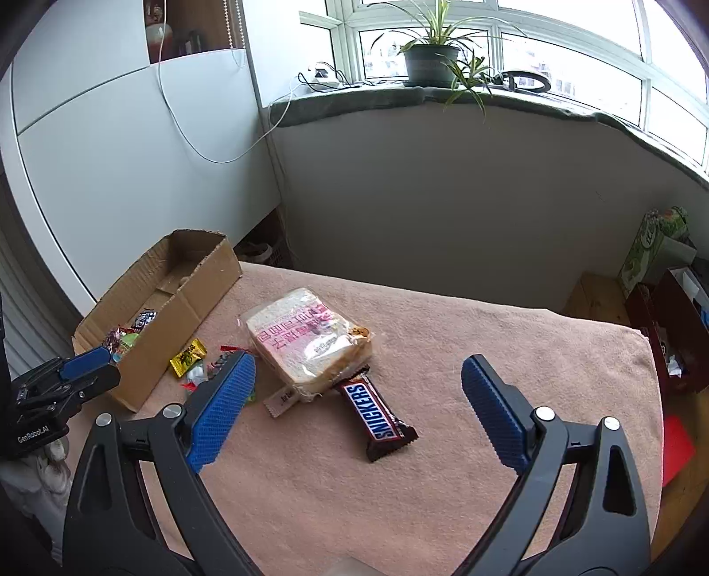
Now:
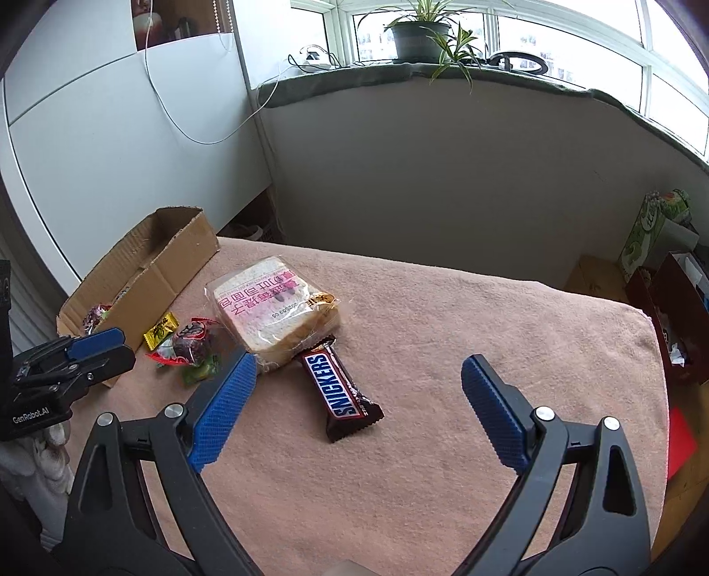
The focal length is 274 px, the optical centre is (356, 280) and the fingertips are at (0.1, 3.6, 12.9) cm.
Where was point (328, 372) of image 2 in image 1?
[367, 400]
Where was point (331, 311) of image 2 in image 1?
[366, 344]
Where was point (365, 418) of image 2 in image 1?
[402, 440]
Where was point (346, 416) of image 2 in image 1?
[385, 438]
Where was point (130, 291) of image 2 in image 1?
[158, 318]
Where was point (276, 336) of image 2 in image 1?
[317, 369]
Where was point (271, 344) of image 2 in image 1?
[314, 376]
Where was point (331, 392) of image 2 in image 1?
[371, 418]
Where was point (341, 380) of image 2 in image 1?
[380, 407]
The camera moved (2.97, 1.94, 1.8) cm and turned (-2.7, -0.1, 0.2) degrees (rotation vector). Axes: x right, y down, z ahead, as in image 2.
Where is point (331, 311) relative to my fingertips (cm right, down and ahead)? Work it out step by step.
Match in image 1: (366, 344)
Lens distortion: small
Corrected for the turn = (366, 344) rotated by (2.7, 0.1, -0.2) degrees = (367, 330)
Shift in x = 367 - 331 = 36 px
Pixels from centre = 367 - 356 = 11 px
Depth = (focal length × move right - pixels from centre × move ahead) / shift = (274 × 2.97 - 11 × 1.8) / 36 = (813.78 - 19.8) / 36 = 793.98 / 36 = 22.1 cm
Right of the camera = (x - centre x) × depth / focal length = (331 - 356) × 22.1 / 274 = -2.0 cm
Down from the camera = (y - centre y) × depth / focal length = (311 - 280) × 22.1 / 274 = 2.5 cm
Offset = (right, down, depth) - fingertips = (-2.0, 2.5, 22.1) - (0.1, 3.6, 12.9) = (-2.1, -1.1, 9.2) cm
Between the fingers? no
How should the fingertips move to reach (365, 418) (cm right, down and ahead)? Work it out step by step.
Match in image 1: (402, 440)
Lens distortion: too large to triangulate
Estimated depth ≈ 17.1 cm
Right of the camera ≈ 0.6 cm
Down from the camera ≈ 9.6 cm
Offset = (right, down, depth) - fingertips = (0.6, 9.6, 17.1) - (0.1, 3.6, 12.9) = (0.5, 6.0, 4.2) cm
Between the fingers? no
